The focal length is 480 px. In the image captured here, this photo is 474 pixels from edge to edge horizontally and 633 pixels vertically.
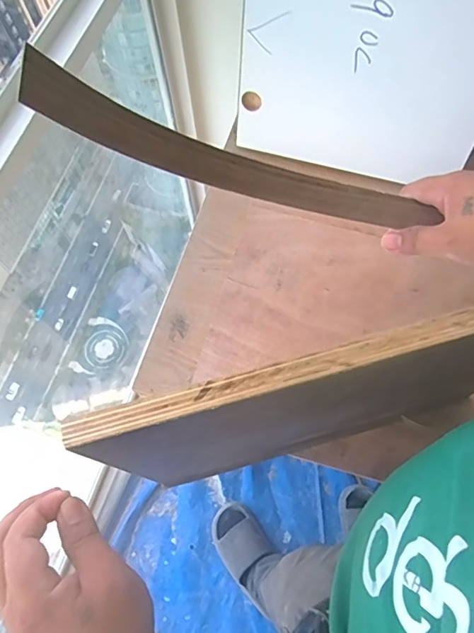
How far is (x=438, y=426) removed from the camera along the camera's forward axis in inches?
27.36

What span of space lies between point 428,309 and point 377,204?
432 millimetres

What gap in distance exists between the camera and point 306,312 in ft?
2.57

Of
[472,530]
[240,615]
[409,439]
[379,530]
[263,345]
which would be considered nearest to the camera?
[472,530]

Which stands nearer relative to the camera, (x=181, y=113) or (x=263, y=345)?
(x=263, y=345)

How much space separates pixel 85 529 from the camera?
31.1cm

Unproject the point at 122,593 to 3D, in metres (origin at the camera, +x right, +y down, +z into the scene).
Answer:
(-0.069, 0.167, 0.291)

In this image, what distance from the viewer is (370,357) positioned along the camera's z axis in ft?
1.16

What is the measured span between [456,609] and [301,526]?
3.565 ft

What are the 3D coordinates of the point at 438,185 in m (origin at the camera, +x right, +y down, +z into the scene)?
(0.164, -0.107, 0.393)

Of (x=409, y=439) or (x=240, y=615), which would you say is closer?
(x=409, y=439)

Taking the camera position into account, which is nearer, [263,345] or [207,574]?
[263,345]

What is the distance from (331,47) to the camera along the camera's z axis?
0.73 meters

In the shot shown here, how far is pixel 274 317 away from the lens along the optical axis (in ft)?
2.57

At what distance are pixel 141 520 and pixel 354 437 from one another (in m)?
0.77

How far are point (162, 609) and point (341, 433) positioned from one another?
769 millimetres

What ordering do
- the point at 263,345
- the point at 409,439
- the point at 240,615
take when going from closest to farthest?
1. the point at 409,439
2. the point at 263,345
3. the point at 240,615

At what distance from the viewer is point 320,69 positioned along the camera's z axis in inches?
29.85

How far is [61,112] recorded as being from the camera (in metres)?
0.26

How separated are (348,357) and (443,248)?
11.6cm

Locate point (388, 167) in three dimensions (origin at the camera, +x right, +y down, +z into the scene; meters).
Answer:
(0.265, -0.260, 0.842)

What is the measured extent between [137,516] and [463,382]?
0.92m

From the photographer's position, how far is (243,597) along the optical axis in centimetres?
117.5
